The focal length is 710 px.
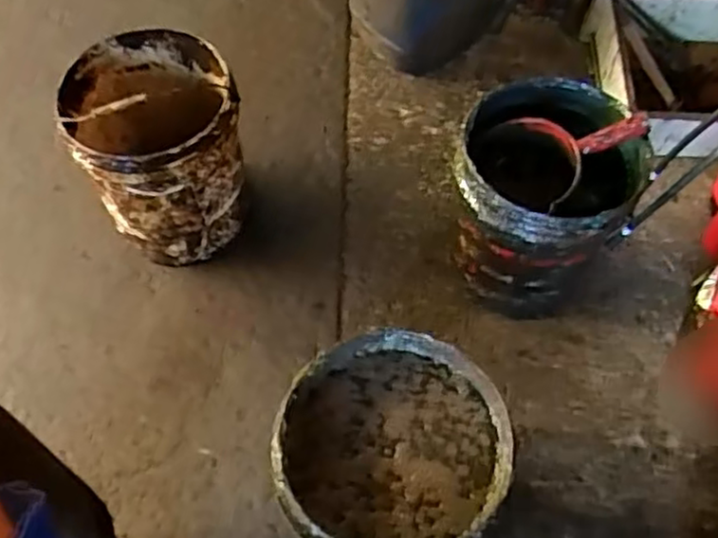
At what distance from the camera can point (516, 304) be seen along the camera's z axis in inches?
54.29

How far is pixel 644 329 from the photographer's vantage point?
4.745 feet

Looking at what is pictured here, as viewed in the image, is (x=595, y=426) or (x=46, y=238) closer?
(x=595, y=426)

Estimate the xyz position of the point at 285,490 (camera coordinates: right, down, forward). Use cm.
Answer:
(-9.2, 27.6, 88.5)

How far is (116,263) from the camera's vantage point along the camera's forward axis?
4.968 ft

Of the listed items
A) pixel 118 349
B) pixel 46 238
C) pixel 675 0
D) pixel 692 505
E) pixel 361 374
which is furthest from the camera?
pixel 675 0

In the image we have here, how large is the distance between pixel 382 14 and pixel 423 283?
2.003 ft

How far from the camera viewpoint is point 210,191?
1.334 metres

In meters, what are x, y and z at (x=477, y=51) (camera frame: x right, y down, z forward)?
(0.309, -0.567, 1.849)

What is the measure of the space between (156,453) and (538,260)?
757 mm

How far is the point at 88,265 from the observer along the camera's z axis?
1.514 meters

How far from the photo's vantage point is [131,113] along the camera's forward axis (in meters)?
1.468

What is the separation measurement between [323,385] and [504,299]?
50.9 centimetres

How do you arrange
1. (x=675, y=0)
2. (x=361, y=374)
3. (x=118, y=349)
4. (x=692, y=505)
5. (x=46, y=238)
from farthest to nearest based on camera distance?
(x=675, y=0) > (x=46, y=238) > (x=118, y=349) > (x=692, y=505) > (x=361, y=374)

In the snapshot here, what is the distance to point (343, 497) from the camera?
91.7 centimetres

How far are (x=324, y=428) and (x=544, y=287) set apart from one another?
0.549 metres

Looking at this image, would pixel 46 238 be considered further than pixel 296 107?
No

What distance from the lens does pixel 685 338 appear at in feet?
4.678

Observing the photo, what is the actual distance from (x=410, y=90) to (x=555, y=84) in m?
0.600

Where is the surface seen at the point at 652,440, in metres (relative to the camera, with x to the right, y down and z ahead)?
(0.543, 0.319, 1.316)

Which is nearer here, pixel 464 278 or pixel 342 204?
pixel 464 278

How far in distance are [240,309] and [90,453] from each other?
0.386 meters

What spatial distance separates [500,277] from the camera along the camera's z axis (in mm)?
1303
